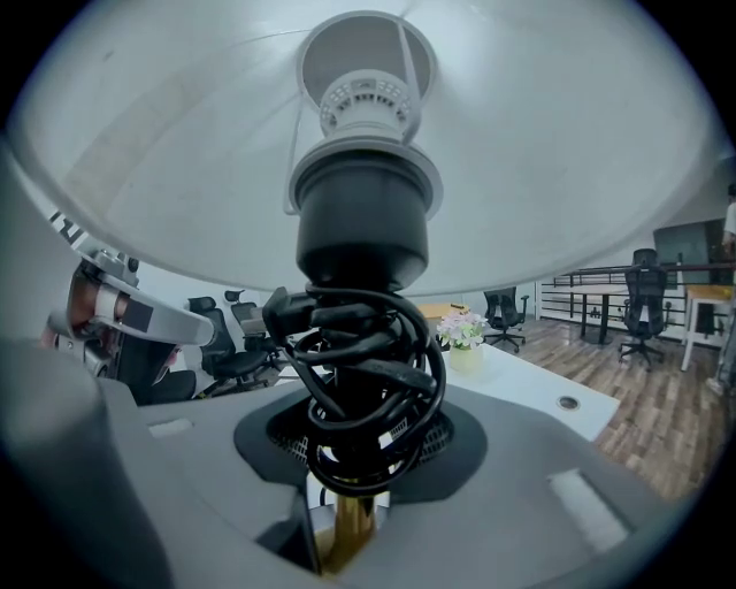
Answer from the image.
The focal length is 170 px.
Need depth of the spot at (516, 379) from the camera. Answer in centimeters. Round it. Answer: 38 cm
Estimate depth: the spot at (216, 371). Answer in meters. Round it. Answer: 1.14 m
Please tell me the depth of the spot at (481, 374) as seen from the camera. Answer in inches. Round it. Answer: 18 in
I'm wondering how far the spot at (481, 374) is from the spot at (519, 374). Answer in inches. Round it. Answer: 5 in
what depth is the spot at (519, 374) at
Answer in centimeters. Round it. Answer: 40 cm
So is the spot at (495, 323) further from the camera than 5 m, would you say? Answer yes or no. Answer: No
